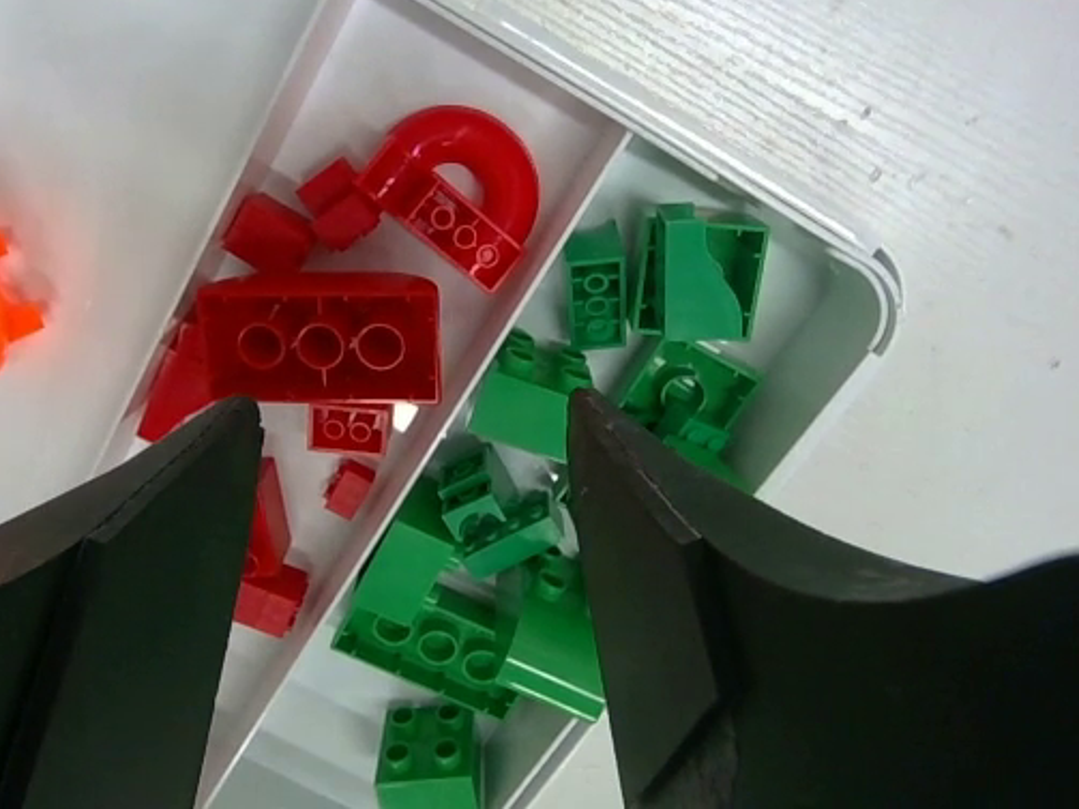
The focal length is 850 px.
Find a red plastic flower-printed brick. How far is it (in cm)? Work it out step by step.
Location: (292, 335)
Edges: (204, 337), (438, 337)
Apparent size = 438 - 204 = 234 px
True size ~ 6.3 cm
Depth = focal length * true size / apparent size = 850 * 6.3 / 234 = 22.9 cm
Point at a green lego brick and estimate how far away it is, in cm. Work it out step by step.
Location: (430, 767)
Edges: (378, 756), (481, 756)
Apparent size = 481 - 378 = 103 px
True size ~ 3.3 cm
Depth = focal length * true size / apparent size = 850 * 3.3 / 103 = 27.2 cm
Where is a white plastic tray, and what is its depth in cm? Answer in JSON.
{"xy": [82, 46], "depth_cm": 23.8}
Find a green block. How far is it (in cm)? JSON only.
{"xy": [449, 653], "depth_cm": 27.5}
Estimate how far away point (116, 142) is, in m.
0.246
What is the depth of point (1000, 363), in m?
0.259
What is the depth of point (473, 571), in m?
0.260
